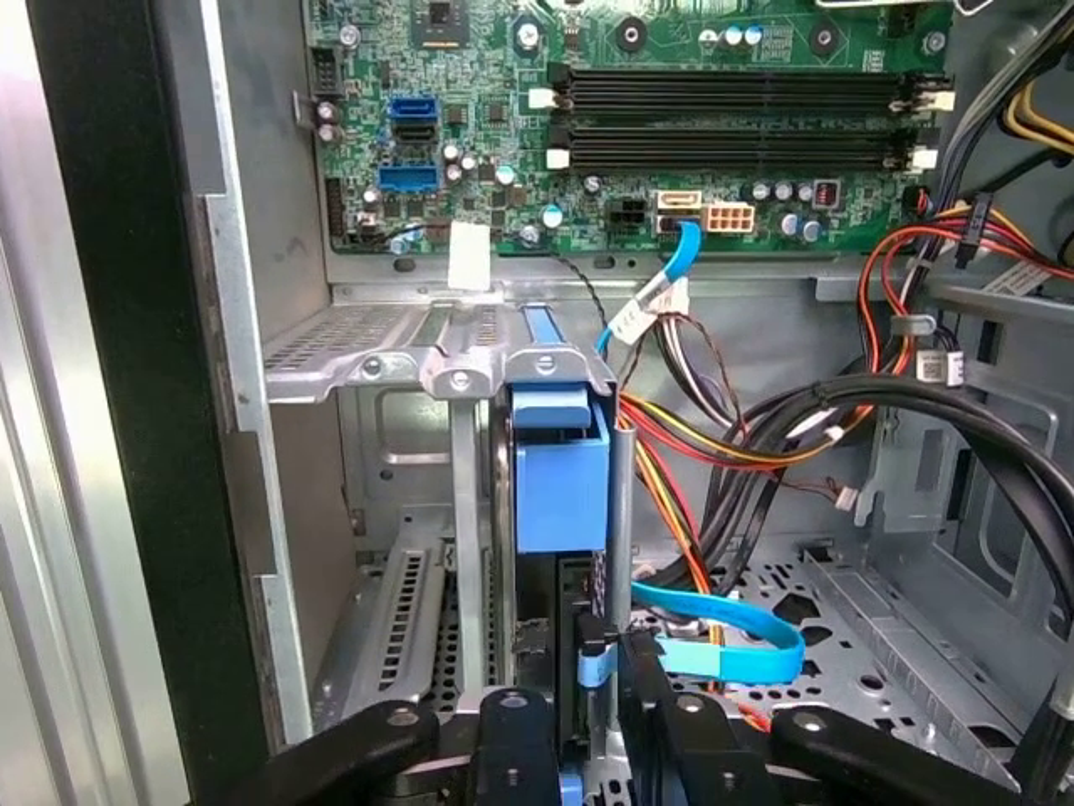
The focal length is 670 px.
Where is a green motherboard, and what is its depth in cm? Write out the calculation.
Location: (579, 126)
Edge pixels: (314, 127), (935, 127)
Apparent size = 935 - 314 = 621 px
Actual size: about 23.2 cm
Distance from the camera = focal length * actual size / apparent size = 670 * 23.2 / 621 = 25.0 cm
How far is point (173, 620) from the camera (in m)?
0.134
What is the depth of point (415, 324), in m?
0.209
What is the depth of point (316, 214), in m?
0.256
